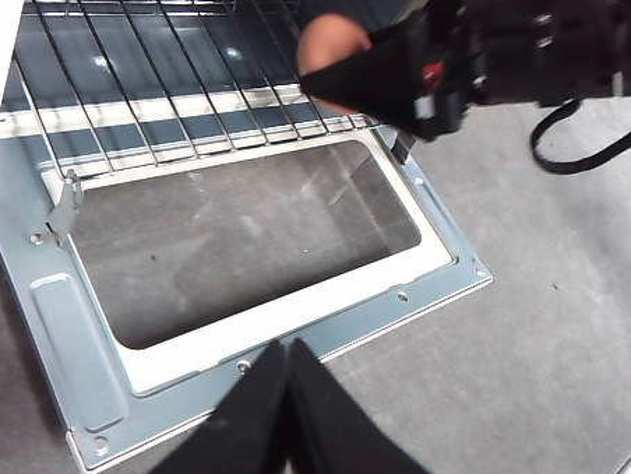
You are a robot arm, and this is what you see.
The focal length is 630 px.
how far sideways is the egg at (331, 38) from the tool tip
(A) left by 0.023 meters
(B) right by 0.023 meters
B

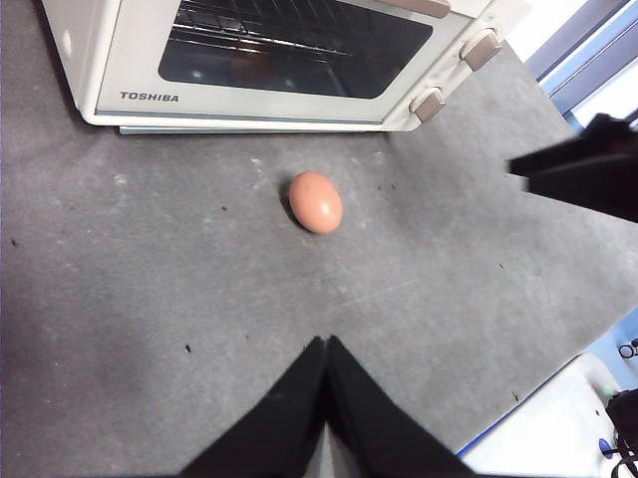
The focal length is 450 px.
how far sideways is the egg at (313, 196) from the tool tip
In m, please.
left by 0.012 meters

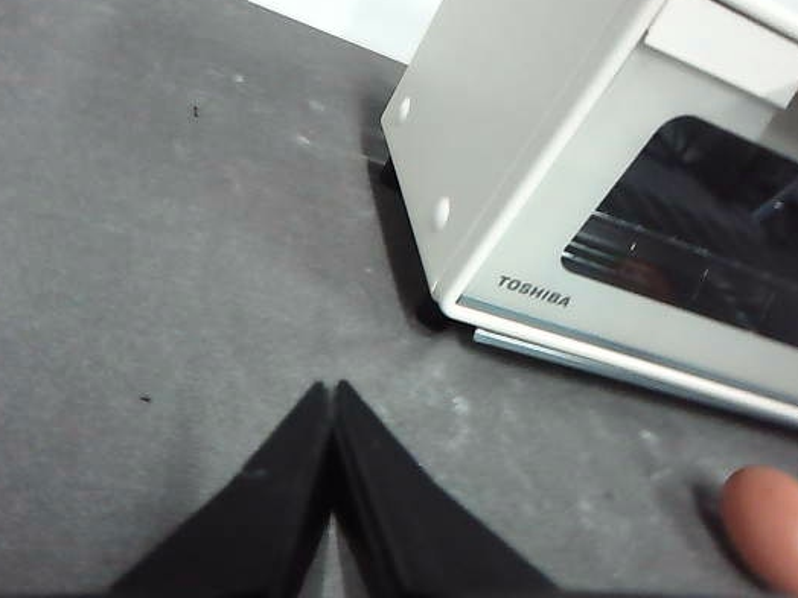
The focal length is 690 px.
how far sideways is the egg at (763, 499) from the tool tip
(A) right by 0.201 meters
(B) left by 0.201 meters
A

